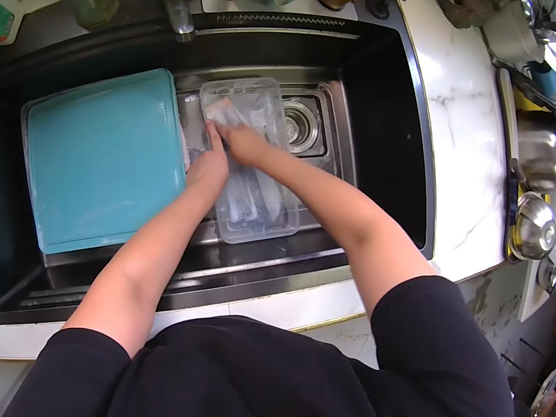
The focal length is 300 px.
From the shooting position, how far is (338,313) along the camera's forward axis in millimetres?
422

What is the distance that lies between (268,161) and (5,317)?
47.4cm

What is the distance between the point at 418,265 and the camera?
252mm

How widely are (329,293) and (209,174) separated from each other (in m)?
0.254

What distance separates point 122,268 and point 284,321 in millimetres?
232

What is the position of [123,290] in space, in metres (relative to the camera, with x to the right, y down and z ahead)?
(-0.137, 0.073, 0.233)

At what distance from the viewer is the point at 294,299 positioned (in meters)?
0.396

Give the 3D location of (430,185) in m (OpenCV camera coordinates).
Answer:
(0.258, -0.045, 0.453)

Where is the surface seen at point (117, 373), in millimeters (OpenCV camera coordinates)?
(-111, 119, 168)

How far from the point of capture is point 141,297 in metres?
0.252

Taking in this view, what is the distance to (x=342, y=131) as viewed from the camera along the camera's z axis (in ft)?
2.052

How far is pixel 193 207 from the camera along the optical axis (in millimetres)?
382

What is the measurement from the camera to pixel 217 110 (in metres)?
0.530

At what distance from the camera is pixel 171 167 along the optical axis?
46.8 cm

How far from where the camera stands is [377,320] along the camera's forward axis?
240 mm

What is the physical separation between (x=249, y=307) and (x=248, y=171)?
276 mm
